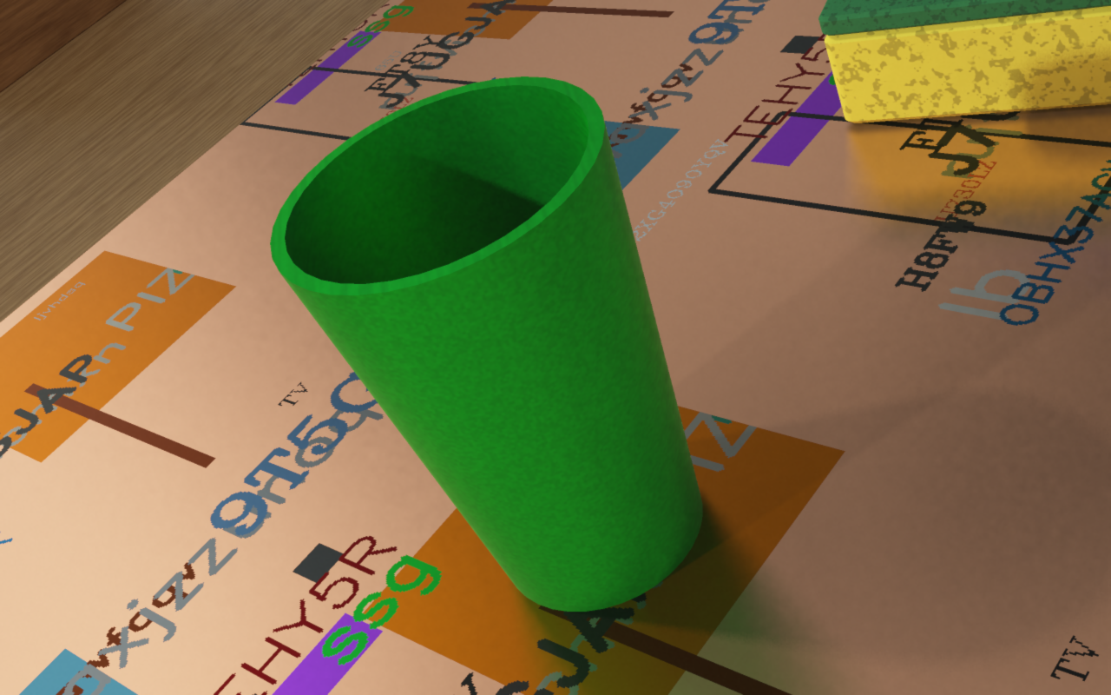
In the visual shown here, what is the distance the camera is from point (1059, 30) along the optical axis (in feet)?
1.21

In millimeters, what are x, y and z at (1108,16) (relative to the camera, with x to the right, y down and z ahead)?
(138, -82, 360)

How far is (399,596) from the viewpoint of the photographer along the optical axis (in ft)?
1.09

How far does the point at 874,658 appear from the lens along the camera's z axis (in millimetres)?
274

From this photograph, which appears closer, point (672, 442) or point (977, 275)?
point (672, 442)

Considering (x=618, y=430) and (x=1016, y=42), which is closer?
(x=618, y=430)

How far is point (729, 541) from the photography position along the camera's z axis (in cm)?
30.9

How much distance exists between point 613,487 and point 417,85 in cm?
28.5

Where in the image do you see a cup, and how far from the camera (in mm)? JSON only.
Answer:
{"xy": [506, 329], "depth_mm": 252}

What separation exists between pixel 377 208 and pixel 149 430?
0.16 metres

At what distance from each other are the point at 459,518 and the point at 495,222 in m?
0.08

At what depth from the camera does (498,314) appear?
0.817 feet

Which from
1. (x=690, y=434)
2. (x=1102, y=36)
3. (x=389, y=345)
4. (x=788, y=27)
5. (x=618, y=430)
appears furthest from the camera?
(x=788, y=27)

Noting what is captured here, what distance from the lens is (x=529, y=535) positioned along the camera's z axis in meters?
0.29

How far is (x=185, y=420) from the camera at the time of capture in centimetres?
41.8

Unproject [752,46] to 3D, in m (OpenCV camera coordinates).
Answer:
(0.064, -0.097, 0.468)

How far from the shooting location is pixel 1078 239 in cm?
34.3

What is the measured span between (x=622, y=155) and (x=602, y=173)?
0.629 ft
